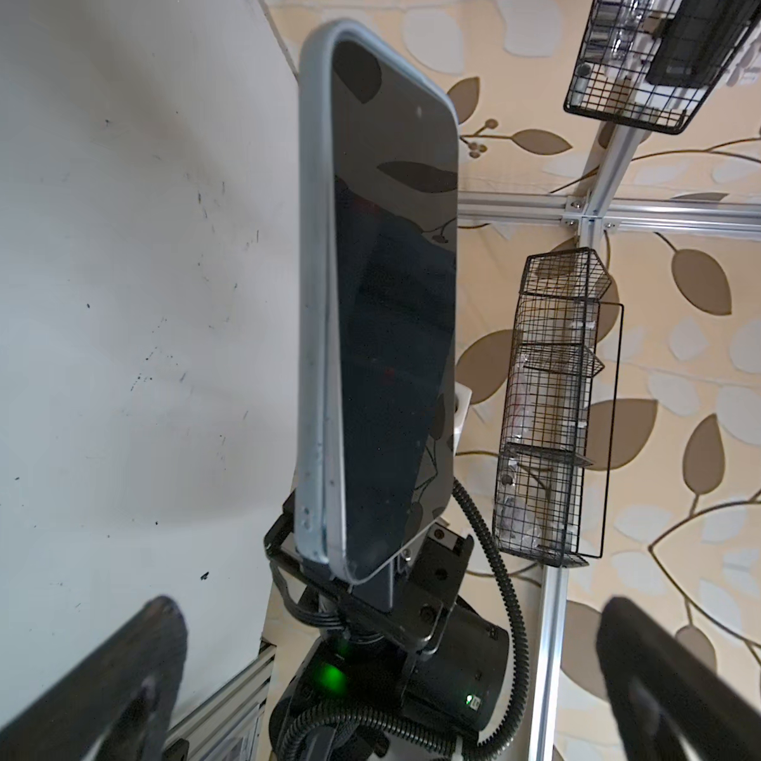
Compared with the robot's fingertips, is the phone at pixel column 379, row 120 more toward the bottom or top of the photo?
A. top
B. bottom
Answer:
A
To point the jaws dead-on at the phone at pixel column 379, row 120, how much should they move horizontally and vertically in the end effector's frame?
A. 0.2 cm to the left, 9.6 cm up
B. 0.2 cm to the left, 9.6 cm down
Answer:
A
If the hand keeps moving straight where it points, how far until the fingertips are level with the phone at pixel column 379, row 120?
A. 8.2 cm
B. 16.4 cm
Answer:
A
